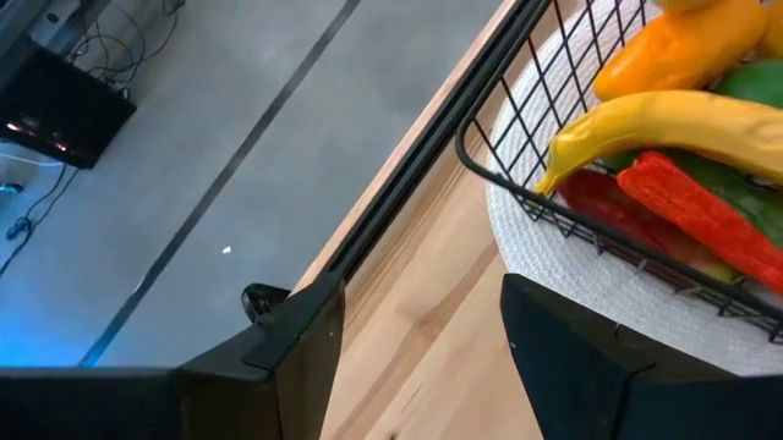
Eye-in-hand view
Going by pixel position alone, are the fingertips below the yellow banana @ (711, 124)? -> Yes.
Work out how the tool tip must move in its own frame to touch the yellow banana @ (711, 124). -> Shift 17 centimetres right, 3 centimetres up and 13 centimetres forward.
